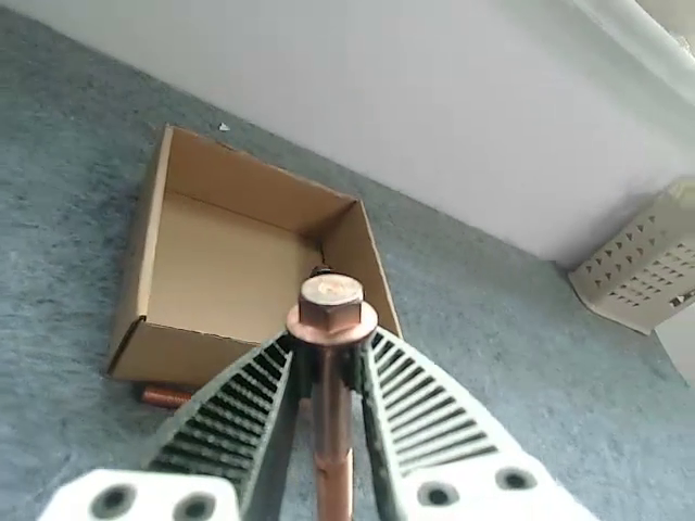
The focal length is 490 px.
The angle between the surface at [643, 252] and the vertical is 1°.
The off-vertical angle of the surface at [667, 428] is 90°.
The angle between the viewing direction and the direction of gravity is 56°.
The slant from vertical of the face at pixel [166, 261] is 89°.
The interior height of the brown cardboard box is 49 millimetres.
